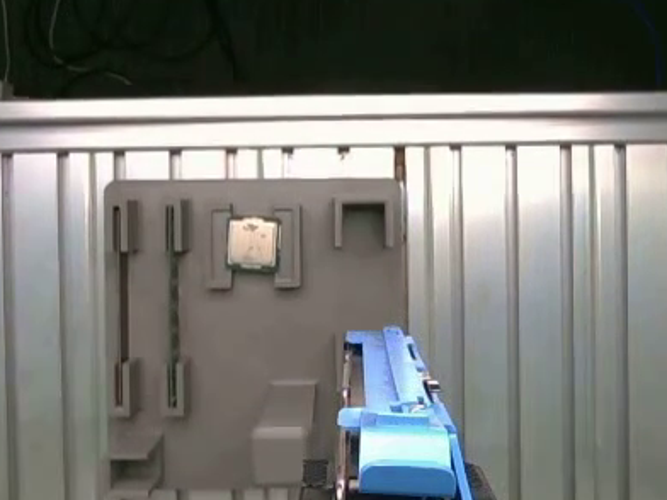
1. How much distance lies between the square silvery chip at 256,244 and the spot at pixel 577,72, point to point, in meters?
1.068 meters
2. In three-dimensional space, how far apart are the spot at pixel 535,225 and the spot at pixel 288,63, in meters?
Somewhere around 0.928 meters.
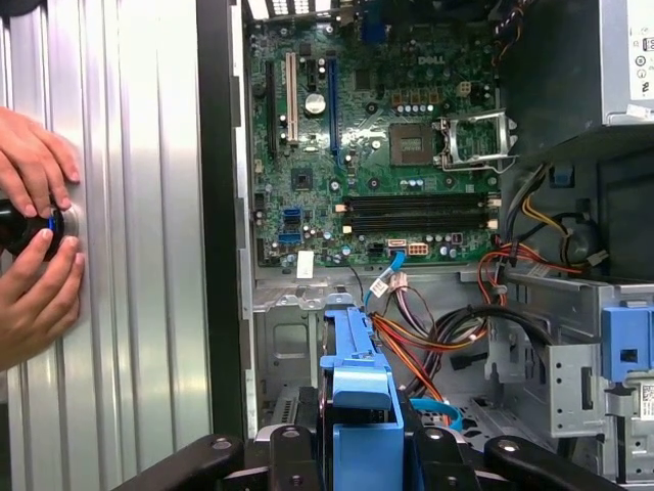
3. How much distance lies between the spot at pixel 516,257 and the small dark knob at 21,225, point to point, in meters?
0.454 meters
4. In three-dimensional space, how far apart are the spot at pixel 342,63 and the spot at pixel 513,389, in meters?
Somewhere around 0.359 meters.
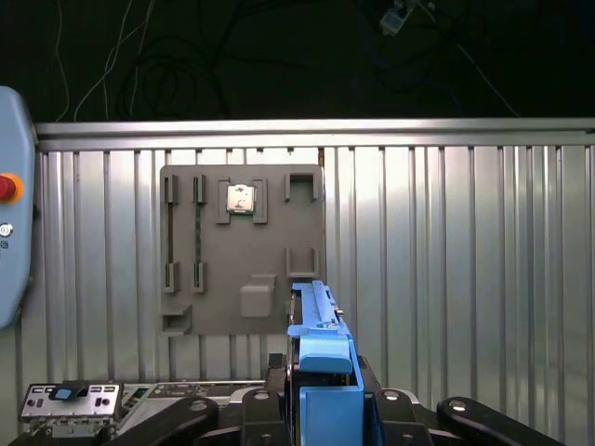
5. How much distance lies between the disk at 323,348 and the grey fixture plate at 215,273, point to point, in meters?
0.364 meters
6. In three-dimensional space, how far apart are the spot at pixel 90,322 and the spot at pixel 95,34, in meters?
Somewhere around 1.260 meters.
